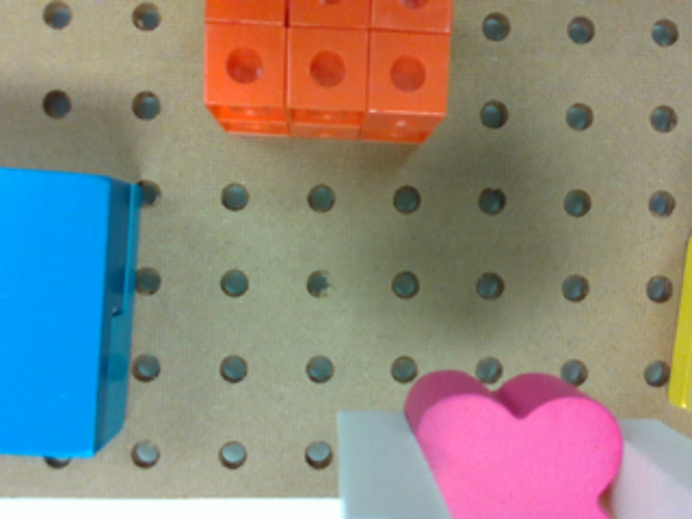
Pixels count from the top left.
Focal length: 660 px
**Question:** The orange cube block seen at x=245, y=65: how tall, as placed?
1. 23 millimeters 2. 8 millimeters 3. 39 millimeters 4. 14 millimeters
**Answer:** 3

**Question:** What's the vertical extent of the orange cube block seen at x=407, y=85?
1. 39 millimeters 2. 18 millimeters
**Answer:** 1

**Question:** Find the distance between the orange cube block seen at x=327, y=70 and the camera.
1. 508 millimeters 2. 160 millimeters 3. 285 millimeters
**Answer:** 2

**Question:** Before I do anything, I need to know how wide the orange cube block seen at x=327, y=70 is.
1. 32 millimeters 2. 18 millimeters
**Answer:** 2

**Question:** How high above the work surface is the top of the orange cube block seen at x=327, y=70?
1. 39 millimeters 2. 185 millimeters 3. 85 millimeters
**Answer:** 1

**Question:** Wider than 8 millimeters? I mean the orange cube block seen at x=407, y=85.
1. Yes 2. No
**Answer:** 1

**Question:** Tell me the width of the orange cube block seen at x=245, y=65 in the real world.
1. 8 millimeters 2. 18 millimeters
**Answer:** 2

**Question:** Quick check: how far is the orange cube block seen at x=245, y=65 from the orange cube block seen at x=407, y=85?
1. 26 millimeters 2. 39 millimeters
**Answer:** 2

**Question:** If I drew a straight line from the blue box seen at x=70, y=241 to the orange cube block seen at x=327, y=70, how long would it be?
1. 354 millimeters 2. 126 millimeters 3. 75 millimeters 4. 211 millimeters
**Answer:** 3

